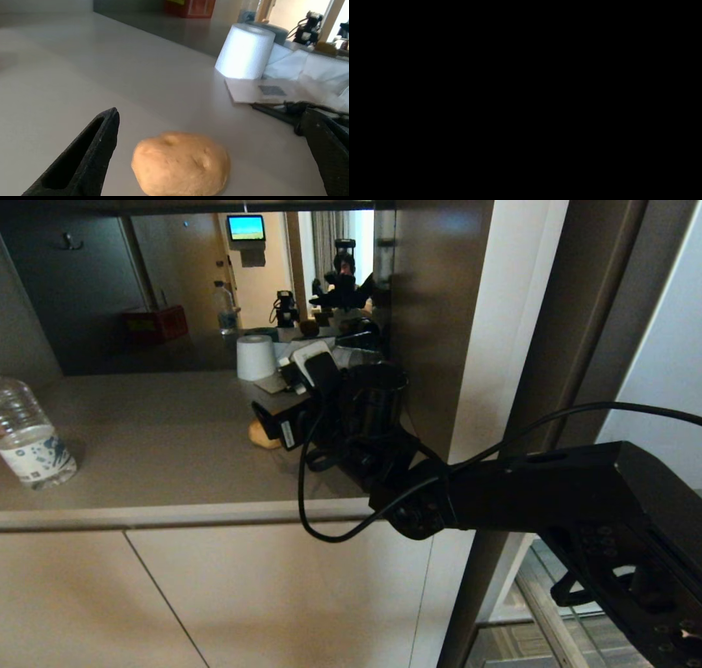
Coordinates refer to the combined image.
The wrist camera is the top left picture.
> Planning a pinch grasp on the white paper roll seen at (245, 50): how wide is it?
I'd estimate 9.5 cm.
> quick check: the white paper roll seen at (245, 50) or the beige counter seen at (40, 99) closer to cam?
The nearer one is the beige counter.
